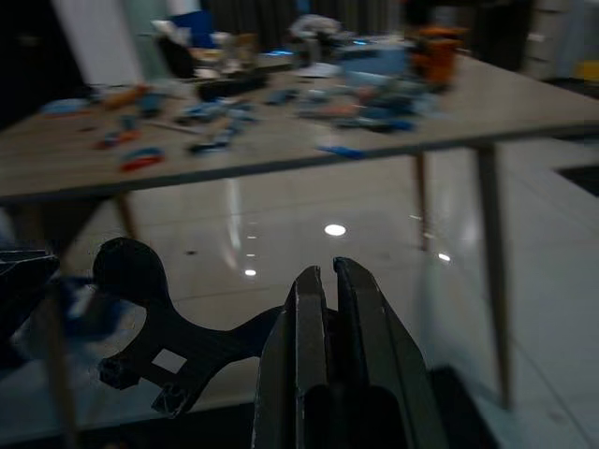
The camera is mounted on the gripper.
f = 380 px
**Question:** What's the camera's distance to the surface at column 273, row 103? Reply in plain English.
**Answer:** About 81.4 cm from the camera.

**Question:** depth of the surface at column 441, row 69
Reply in plain English.
**Answer:** The camera is 78.3 cm from the surface at column 441, row 69.

**Question:** Looking at this photo, what's the depth of the surface at column 441, row 65? Reply in plain English.
**Answer:** The depth is 78.1 cm.

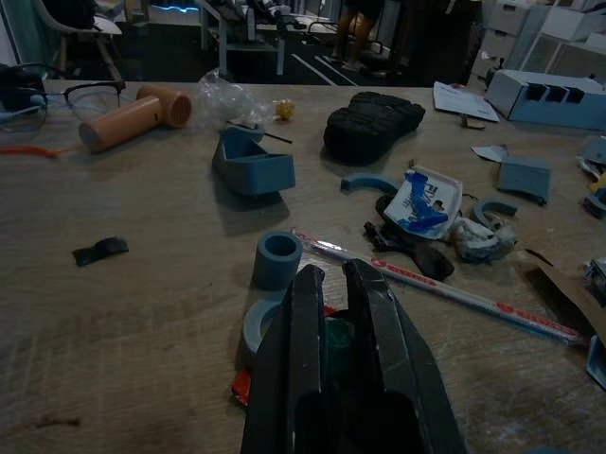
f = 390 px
**Question:** What's the camera's distance to the small blue-grey cylinder near column 277, row 257? Reply in plain English.
**Answer:** About 22.7 cm from the camera.

**Question:** depth of the grey tape roll near column 258, row 327
Reply in plain English.
**Answer:** The camera is 20.2 cm from the grey tape roll near column 258, row 327.

**Question:** Looking at this photo, what's the depth of the surface at column 431, row 326? Reply in plain English.
**Answer:** The depth is 23.4 cm.

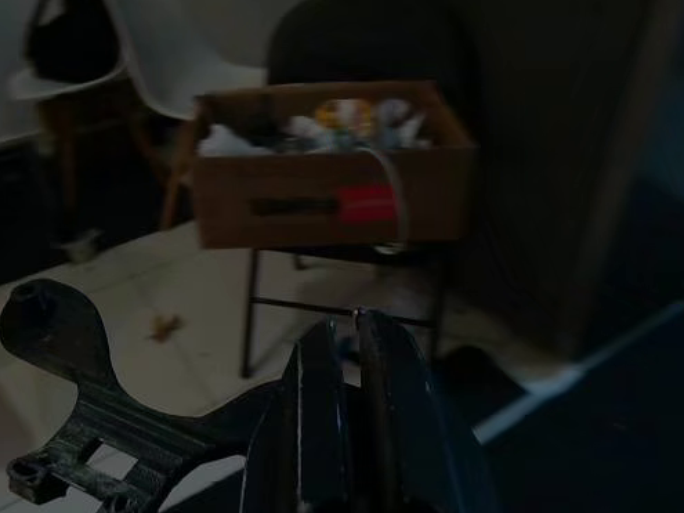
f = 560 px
**Question:** What's the camera's distance to the black plastic bracket near column 90, row 445? Reply in plain English.
**Answer:** About 9.8 cm from the camera.

**Question:** depth of the surface at column 17, row 468
Reply in plain English.
**Answer:** The camera is 9.7 cm from the surface at column 17, row 468.

**Question:** Looking at this photo, what's the depth of the surface at column 608, row 143? Reply in plain English.
**Answer:** The depth is 92.6 cm.

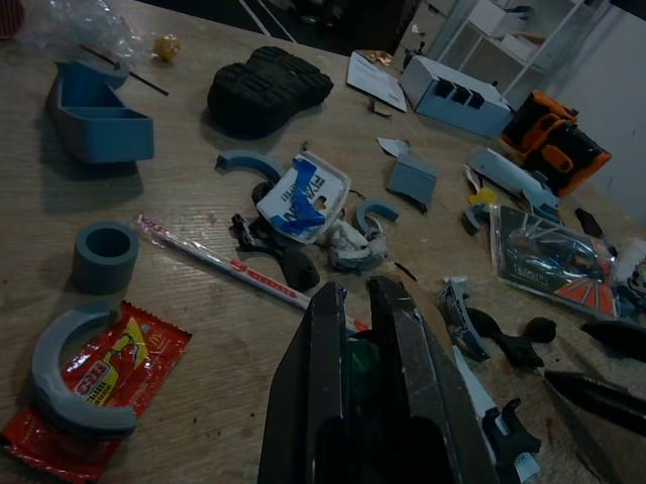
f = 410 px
**Question:** What's the camera's distance to the red snack packet near column 95, row 388? Reply in plain English.
**Answer:** About 17.2 cm from the camera.

**Question:** depth of the surface at column 175, row 160
Reply in plain English.
**Answer:** The camera is 30.4 cm from the surface at column 175, row 160.

**Question:** Looking at this photo, what's the depth of the surface at column 23, row 313? Reply in plain English.
**Answer:** The depth is 18.5 cm.

